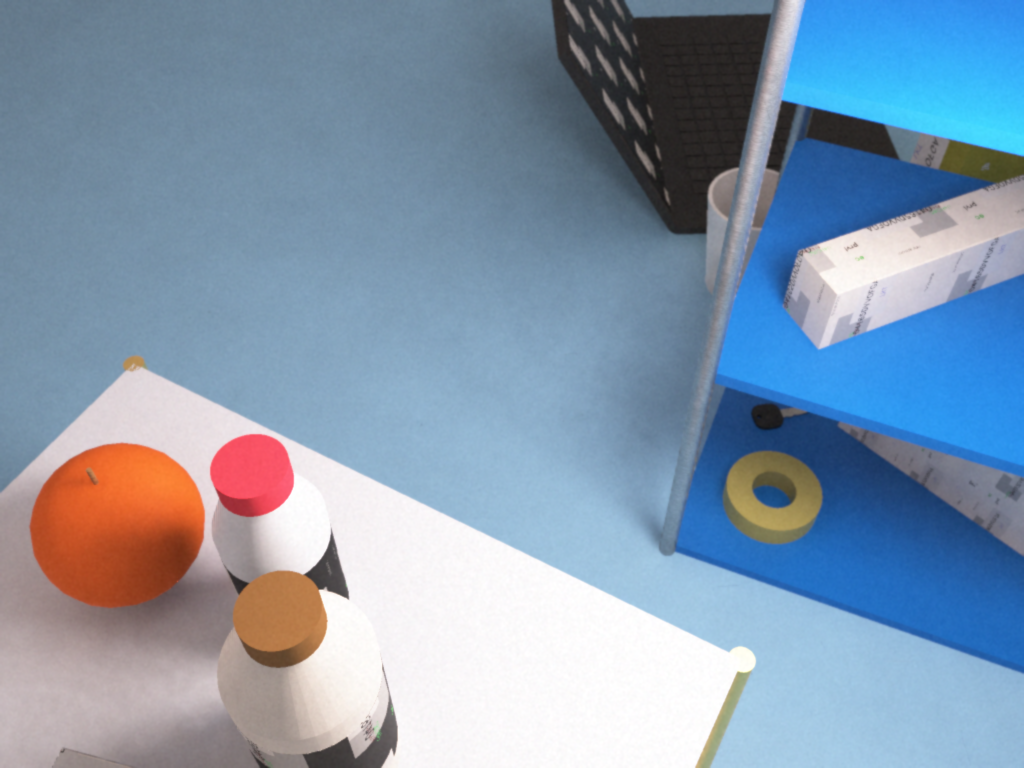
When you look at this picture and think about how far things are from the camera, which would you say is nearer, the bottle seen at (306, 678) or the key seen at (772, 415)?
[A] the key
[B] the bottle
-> [B] the bottle
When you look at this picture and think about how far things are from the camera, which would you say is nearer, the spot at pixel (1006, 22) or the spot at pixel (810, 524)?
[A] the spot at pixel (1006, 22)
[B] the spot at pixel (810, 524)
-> [A] the spot at pixel (1006, 22)
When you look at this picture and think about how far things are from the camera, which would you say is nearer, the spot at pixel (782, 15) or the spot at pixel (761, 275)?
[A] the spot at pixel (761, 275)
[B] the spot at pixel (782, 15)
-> [B] the spot at pixel (782, 15)
